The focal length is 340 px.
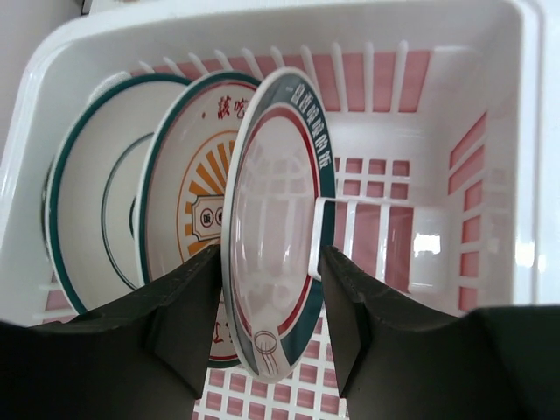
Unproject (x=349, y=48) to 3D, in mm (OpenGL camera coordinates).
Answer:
(41, 103, -210)

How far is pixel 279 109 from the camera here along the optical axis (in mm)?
191

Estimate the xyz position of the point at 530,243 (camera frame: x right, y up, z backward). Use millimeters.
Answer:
(103, -12, -141)

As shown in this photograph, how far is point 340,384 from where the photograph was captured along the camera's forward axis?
0.101 m

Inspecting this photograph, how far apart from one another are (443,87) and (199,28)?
0.163 m

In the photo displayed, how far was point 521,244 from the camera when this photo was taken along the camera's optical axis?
14.2 cm

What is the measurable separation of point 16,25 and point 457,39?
18.99 inches

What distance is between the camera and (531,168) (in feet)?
0.477

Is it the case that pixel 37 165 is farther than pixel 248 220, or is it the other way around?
pixel 37 165

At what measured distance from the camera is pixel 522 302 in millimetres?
138

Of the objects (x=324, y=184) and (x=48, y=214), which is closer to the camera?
(x=48, y=214)

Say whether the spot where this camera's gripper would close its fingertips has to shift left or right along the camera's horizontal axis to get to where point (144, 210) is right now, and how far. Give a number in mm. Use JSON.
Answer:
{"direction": "left", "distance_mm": 53}

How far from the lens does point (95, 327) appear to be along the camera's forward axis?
0.062m

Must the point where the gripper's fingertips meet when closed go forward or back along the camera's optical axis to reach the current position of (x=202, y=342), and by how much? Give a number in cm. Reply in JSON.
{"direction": "back", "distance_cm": 3.5}

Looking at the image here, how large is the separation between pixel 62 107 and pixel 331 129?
0.209m

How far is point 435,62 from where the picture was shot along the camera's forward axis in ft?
0.689

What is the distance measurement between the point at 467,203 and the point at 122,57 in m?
0.249

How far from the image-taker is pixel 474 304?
17.9cm

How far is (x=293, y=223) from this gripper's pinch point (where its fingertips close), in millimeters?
84

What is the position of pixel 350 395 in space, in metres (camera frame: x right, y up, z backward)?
(0.018, -0.047, -0.088)

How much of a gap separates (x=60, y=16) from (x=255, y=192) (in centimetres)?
46.0

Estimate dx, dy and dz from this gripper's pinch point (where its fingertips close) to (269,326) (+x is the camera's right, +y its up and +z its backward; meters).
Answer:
(-0.002, -0.047, -0.044)

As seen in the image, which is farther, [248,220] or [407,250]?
[407,250]

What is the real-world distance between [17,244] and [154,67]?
15.2 centimetres

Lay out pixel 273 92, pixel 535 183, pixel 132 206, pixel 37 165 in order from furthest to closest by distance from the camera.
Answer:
pixel 37 165, pixel 132 206, pixel 273 92, pixel 535 183

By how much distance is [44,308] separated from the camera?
239mm

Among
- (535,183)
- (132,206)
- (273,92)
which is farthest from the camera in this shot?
(132,206)
